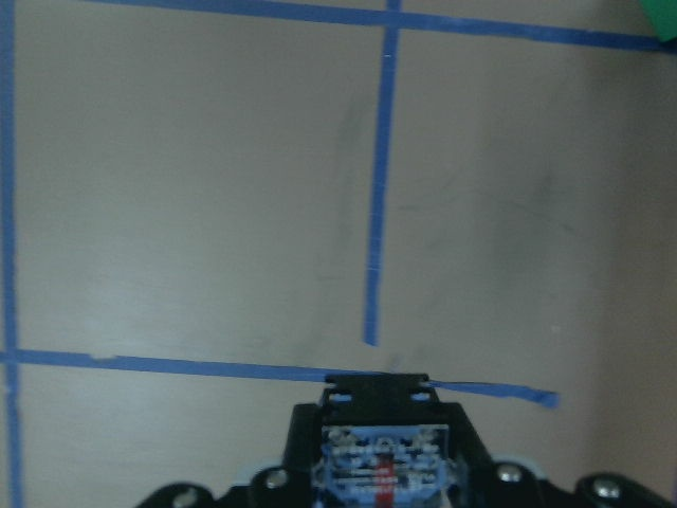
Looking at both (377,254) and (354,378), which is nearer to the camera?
(354,378)

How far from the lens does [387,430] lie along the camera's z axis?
0.123 m

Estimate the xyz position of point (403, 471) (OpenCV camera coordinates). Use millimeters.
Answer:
(16, 54, 123)

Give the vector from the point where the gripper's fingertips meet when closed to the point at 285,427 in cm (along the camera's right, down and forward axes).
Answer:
(-5.1, 6.2, 18.4)

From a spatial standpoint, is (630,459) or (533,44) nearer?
(533,44)

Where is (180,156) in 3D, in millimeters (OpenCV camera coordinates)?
(-104, -65, 319)

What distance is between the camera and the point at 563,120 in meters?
0.323

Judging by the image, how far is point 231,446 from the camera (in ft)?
1.132

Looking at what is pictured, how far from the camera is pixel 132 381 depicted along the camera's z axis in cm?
33.8

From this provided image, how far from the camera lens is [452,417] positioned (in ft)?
0.470

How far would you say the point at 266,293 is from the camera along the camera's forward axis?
333mm

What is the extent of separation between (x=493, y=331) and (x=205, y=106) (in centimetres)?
24.5

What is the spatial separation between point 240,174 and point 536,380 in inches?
9.80

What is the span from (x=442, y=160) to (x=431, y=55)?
0.220ft

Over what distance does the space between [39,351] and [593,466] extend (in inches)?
15.70

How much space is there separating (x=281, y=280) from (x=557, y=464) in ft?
0.782

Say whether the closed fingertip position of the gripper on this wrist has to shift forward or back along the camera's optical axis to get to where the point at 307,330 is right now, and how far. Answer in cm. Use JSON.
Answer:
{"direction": "forward", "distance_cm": 17.6}

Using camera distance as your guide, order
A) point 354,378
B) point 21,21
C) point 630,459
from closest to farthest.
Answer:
point 354,378, point 21,21, point 630,459

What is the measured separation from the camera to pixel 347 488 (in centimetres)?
12.3

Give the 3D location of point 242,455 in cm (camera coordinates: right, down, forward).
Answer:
(-6.9, 14.1, 34.6)

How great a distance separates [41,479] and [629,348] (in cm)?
42.5

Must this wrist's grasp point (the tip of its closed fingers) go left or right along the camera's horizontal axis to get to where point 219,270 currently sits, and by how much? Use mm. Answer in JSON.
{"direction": "left", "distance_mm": 93}

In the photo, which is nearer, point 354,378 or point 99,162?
point 354,378

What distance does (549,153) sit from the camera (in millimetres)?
326

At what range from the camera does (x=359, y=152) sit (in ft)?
1.056

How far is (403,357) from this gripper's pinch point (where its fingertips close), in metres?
0.184

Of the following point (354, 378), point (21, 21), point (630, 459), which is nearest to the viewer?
point (354, 378)
